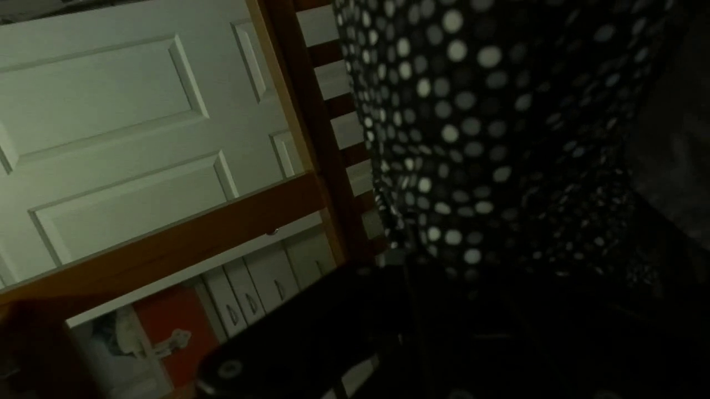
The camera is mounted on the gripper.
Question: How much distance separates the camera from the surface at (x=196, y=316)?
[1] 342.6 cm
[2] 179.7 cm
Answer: [2]

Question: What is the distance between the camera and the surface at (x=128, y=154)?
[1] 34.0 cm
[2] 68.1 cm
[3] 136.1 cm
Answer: [3]

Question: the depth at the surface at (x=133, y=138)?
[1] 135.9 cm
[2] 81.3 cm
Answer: [1]

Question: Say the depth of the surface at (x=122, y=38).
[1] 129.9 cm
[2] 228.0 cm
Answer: [1]

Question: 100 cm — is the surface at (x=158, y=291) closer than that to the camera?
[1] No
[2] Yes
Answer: [1]

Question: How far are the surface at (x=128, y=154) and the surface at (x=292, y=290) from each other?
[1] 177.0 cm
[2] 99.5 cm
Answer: [2]

